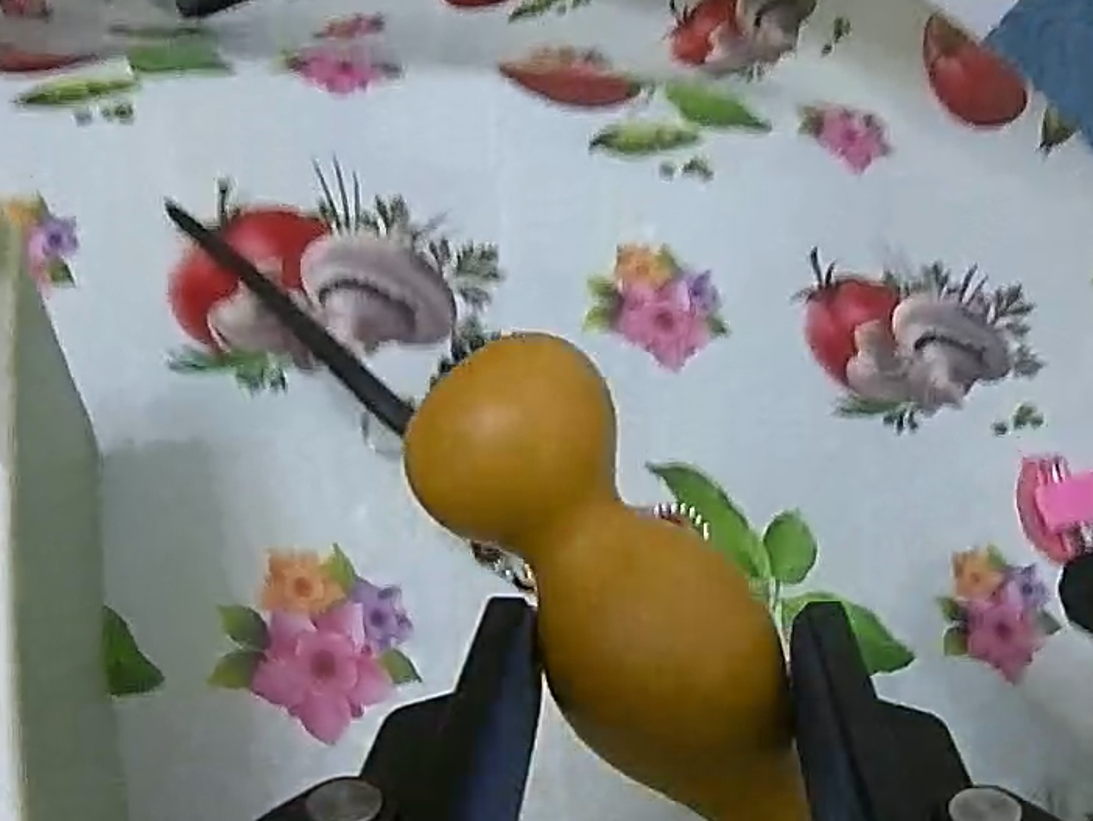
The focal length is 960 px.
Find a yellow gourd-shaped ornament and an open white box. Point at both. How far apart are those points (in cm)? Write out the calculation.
Yellow gourd-shaped ornament: at (629, 588), depth: about 11.2 cm
Open white box: at (53, 479), depth: about 18.2 cm
Gap in the image plane: about 13.2 cm
Depth gap = 18.2 - 11.2 = 7.0 cm
Straight-line distance = sqrt(gap in the image plane^2 + depth gap^2) = sqrt(13.2^2 + 7.0^2) = 14.9 cm
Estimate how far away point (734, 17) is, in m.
0.54
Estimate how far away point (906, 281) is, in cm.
42.3
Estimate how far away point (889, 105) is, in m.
0.48
